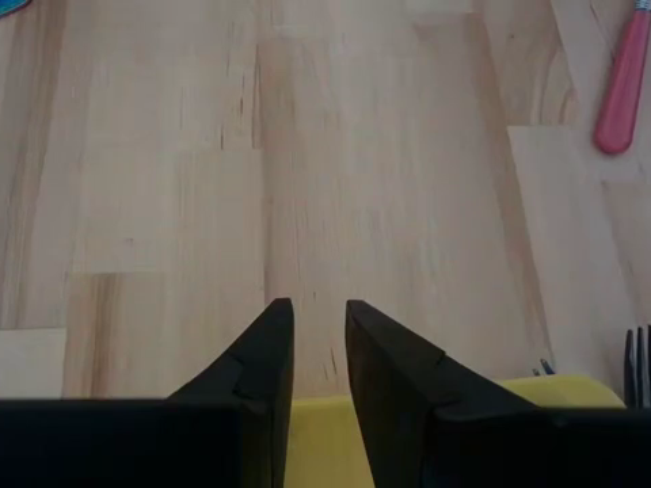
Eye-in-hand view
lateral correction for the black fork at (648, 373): right
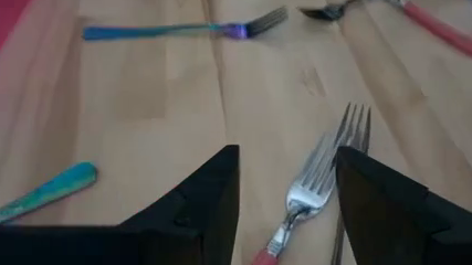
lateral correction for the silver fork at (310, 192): right
